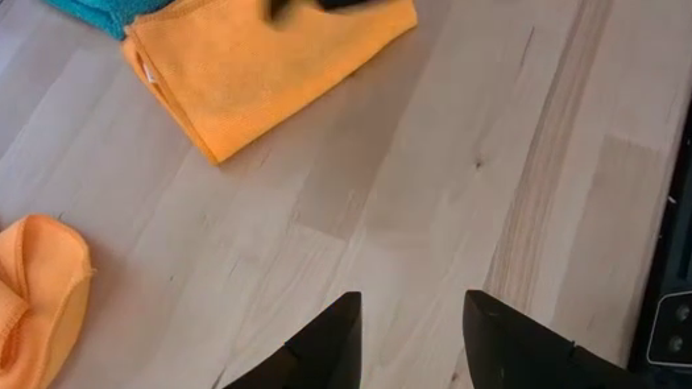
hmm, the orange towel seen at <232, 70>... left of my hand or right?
left
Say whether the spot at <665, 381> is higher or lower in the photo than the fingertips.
lower
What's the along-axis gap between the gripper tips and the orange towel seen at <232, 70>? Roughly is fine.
0.24 m
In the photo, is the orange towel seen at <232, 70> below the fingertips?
no
